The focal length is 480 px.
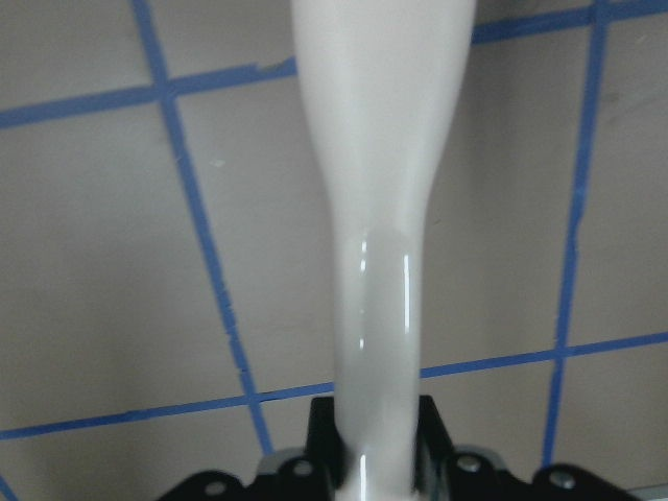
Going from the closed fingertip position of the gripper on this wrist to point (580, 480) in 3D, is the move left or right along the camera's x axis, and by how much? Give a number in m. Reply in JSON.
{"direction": "right", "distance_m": 0.040}

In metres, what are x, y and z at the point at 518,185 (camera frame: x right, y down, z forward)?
(0.116, -0.043, 0.308)

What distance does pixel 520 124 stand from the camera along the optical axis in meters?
0.289

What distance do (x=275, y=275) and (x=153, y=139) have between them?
0.115 meters

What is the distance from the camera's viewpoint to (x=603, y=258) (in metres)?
0.337

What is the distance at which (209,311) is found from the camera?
0.342 metres

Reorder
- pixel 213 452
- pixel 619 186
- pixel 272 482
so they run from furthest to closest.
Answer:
pixel 213 452 > pixel 619 186 > pixel 272 482

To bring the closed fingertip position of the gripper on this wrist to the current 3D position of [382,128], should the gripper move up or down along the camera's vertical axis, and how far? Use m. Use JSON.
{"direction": "up", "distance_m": 0.086}

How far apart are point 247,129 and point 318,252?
0.091 meters

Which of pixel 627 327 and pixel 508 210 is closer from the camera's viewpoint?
pixel 508 210

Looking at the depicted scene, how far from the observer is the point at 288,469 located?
0.112m

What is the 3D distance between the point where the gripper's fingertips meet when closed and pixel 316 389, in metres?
0.230

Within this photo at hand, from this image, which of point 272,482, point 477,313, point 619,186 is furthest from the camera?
point 477,313

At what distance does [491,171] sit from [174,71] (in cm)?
19.5

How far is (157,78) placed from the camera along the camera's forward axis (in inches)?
10.52

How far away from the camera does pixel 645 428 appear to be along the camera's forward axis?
42.3 cm

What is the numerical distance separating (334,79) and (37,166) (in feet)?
0.826

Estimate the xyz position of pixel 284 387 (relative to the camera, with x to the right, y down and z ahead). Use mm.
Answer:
(-40, 106, 380)

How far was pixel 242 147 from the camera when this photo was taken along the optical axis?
288mm

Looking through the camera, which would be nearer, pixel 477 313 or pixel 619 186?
pixel 619 186

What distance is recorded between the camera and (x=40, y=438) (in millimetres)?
393

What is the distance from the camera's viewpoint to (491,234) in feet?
1.063

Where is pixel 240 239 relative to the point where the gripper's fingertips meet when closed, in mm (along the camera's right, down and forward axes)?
(-74, -66, 156)

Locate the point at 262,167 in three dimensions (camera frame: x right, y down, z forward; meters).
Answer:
(-0.044, -0.052, 0.294)

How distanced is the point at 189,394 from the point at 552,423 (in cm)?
30.4

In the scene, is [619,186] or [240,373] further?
[240,373]

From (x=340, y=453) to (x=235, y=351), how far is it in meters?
0.241
